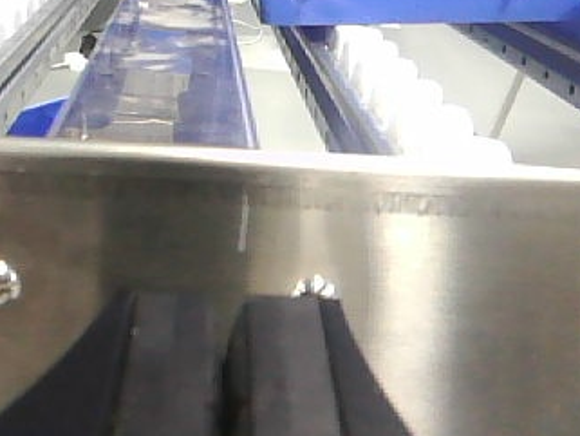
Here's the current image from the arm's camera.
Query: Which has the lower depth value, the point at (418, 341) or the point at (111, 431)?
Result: The point at (111, 431)
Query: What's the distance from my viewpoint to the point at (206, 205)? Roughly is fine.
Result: 16 centimetres
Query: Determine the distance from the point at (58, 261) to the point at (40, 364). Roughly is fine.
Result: 2 centimetres
